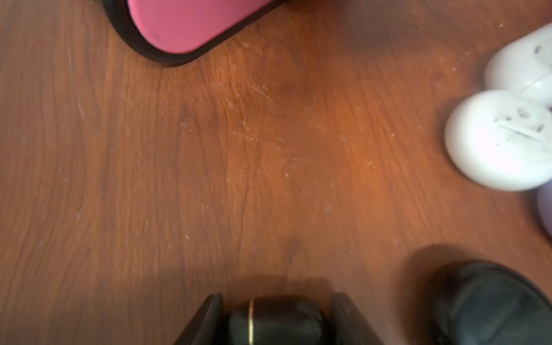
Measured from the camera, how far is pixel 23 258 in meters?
0.11

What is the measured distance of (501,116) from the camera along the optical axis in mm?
109

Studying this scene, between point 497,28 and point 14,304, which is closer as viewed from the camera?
point 14,304

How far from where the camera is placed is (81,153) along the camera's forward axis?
0.13 meters

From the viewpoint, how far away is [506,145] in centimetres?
10.4

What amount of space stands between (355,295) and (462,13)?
0.20 metres

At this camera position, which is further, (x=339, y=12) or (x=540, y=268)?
(x=339, y=12)

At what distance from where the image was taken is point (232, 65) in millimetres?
147

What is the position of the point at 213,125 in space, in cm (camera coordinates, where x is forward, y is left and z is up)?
(13.3, 3.6, 2.6)

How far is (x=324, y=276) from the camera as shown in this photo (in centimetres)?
10.5

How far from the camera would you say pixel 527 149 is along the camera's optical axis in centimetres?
10.4

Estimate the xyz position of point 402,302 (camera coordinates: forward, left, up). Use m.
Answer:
(0.101, -0.057, -0.055)

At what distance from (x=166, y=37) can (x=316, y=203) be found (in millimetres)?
116

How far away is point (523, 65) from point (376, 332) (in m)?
0.15

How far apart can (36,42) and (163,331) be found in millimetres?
191

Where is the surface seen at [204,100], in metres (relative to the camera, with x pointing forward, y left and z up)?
(0.138, 0.044, 0.041)

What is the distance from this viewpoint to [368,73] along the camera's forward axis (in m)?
0.14

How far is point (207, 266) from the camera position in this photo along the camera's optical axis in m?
0.11

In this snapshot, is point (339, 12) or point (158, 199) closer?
point (158, 199)

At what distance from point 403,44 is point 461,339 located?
0.514 feet

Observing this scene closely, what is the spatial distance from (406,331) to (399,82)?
12.8cm
